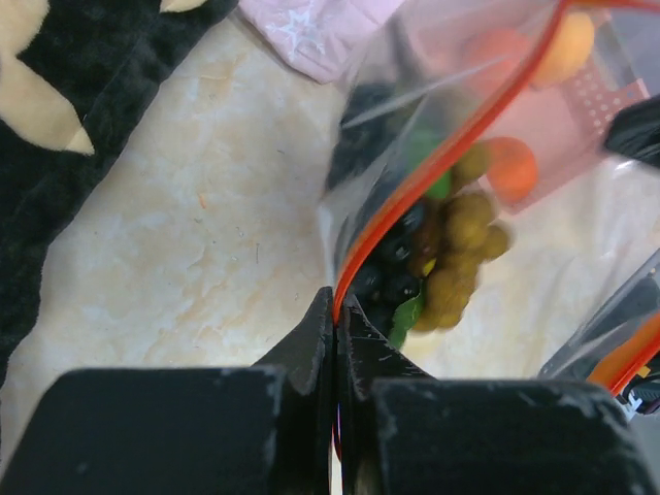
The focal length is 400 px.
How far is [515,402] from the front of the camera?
32 millimetres

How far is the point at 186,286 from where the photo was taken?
35.3 cm

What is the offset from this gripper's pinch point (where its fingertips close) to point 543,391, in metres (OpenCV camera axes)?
(0.016, -0.007, -0.116)

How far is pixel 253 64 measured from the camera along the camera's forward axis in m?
0.403

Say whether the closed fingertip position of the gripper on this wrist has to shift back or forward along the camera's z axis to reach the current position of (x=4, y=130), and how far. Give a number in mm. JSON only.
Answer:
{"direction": "forward", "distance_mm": 72}

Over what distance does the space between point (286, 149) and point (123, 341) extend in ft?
0.751

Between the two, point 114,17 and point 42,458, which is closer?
point 42,458

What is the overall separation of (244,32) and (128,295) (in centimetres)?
28.0

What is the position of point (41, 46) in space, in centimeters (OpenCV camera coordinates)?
(-16.9, -11.6, 23.0)

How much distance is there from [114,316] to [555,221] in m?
0.509

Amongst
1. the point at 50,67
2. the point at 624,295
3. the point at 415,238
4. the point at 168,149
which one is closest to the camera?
the point at 415,238

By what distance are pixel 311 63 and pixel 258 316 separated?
258mm

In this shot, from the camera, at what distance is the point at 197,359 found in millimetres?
348

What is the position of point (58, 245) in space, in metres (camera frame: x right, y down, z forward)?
(-0.225, -0.002, 0.323)

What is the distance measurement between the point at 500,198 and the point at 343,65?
0.700ft

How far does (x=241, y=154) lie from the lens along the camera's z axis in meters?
0.387

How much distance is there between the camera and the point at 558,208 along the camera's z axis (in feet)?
1.704

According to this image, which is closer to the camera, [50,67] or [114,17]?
[50,67]

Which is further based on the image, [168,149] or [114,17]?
[168,149]

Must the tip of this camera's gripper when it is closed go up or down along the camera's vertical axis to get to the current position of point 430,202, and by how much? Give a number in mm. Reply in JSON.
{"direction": "up", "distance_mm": 42}

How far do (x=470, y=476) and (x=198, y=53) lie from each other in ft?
1.428

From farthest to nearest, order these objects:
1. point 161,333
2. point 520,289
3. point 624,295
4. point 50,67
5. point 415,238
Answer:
point 624,295, point 520,289, point 161,333, point 50,67, point 415,238

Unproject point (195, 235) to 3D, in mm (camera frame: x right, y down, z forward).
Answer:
(-126, -11, 362)

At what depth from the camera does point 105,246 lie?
0.335m

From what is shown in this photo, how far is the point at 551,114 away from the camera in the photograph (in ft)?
1.757

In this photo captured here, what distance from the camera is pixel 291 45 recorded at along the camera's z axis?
402 millimetres

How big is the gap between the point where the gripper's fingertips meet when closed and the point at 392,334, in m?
0.054
